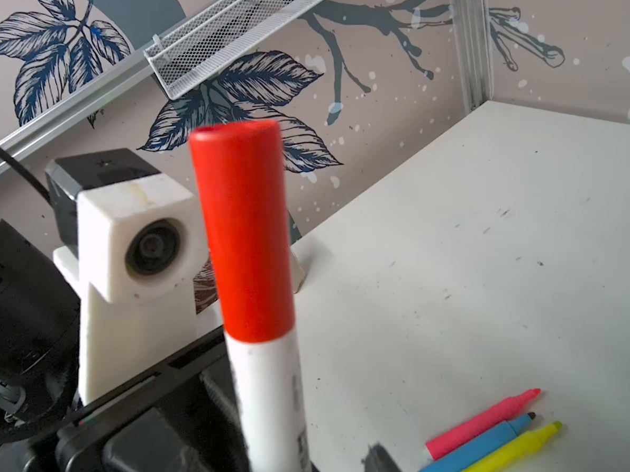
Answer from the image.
Which way does the red cap near (235, 151) slide in the picture if it's pulled toward the pink marker near (510, 406), right or left?
[a] right
[b] left
-> a
If the arm picks up the red cap near (235, 151) and sets it down on the pink marker near (510, 406), is its sideways motion in the image rightward?
[a] yes
[b] no
-> a
For a narrow frame that holds only half the photo, left or right, which half should go in so the yellow marker near (528, 444) is excluded?
[a] right
[b] left
-> b
A list sorted from nearest to farthest from the camera puts the red cap near (235, 151) before the pink marker near (510, 406). Is that order correct or wrong?
[a] correct
[b] wrong
-> a
